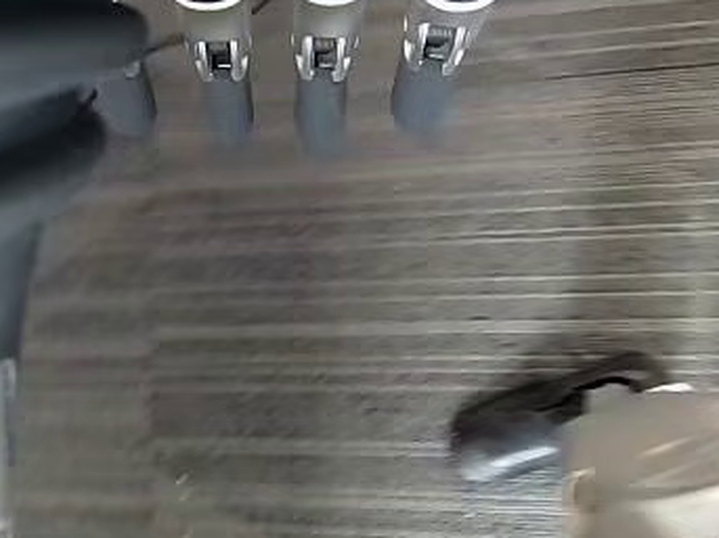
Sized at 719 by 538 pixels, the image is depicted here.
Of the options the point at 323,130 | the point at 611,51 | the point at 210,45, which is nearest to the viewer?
the point at 210,45

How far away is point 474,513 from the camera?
61.2cm

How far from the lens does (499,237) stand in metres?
0.600

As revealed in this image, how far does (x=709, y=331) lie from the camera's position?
592 millimetres

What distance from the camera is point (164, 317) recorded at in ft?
2.041

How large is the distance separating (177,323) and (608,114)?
1.399ft

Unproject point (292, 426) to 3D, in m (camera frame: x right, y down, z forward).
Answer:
(-0.063, 0.144, 0.618)

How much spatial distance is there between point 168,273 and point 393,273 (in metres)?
0.213

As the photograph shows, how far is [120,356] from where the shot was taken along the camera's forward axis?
2.053ft

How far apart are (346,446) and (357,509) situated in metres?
0.055

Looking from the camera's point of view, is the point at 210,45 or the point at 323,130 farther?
the point at 323,130

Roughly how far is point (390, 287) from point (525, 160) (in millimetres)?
161

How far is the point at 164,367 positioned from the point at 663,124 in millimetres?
488

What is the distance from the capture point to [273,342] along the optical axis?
0.616 meters

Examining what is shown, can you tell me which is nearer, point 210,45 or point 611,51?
point 210,45

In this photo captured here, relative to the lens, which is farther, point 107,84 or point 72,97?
point 107,84

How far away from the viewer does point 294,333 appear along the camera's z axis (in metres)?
0.615

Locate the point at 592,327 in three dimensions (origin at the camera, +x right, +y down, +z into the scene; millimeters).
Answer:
(192, 47, 599)

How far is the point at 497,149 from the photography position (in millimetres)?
597

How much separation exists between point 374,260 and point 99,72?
0.547 metres

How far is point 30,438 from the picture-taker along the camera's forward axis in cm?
63.5

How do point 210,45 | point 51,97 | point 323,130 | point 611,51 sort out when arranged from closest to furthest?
point 51,97 → point 210,45 → point 323,130 → point 611,51

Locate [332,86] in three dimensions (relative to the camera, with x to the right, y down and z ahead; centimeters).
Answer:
(-0.8, -5.0, 18.0)
